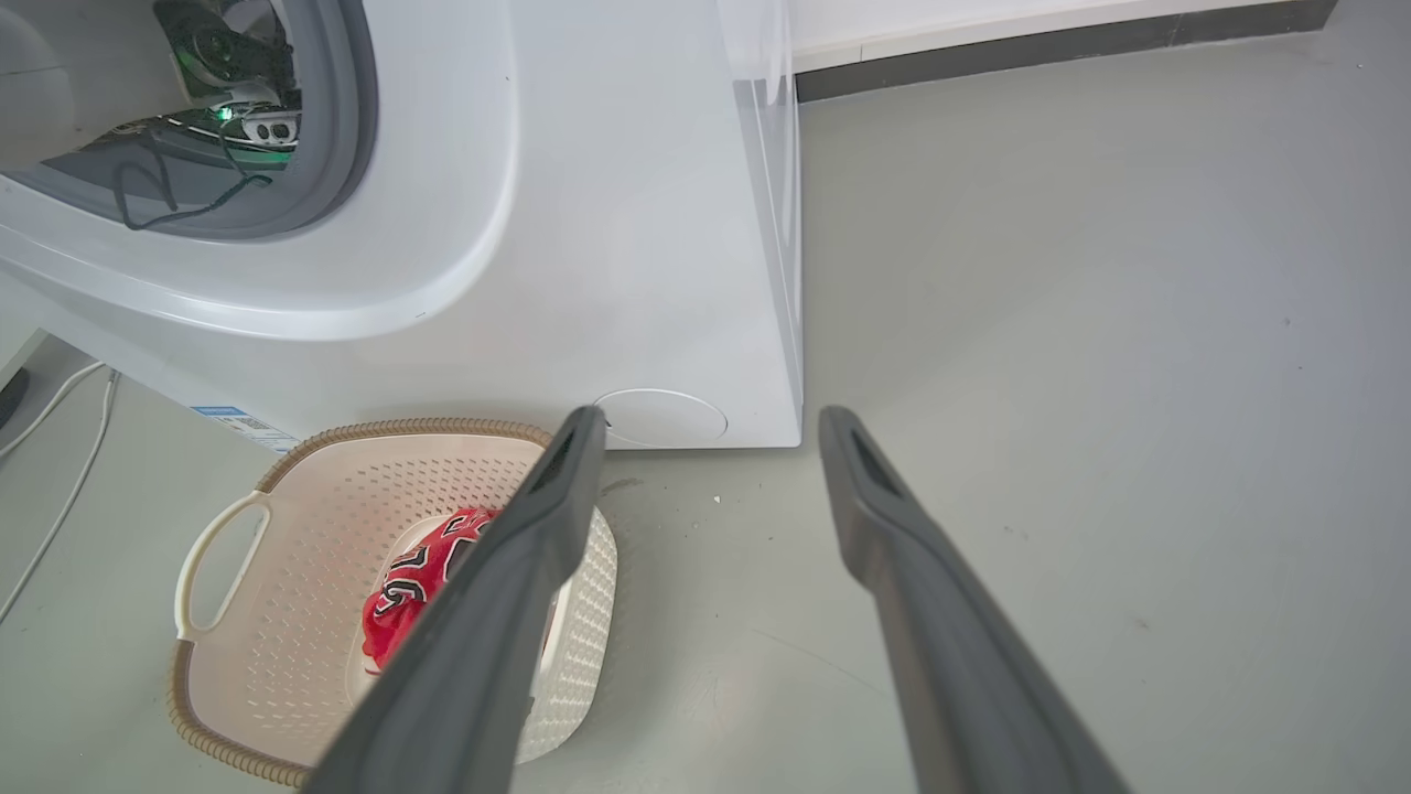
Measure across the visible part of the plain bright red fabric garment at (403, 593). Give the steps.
True size ~ 14.2 cm
Opposite edges: (363, 648), (466, 509)
Size in pixels = sqrt((466 - 363)**2 + (648 - 509)**2) = 173 px
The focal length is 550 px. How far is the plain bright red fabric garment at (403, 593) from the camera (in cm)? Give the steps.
Distance from the camera = focal length * true size / size in pixels = 550 * 14.2 / 173 = 45.1 cm
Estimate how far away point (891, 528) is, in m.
0.083
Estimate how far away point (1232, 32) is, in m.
0.661
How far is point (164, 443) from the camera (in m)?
0.759
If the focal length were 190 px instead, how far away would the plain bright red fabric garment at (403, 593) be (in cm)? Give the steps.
Distance from the camera = focal length * true size / size in pixels = 190 * 14.2 / 173 = 15.6 cm
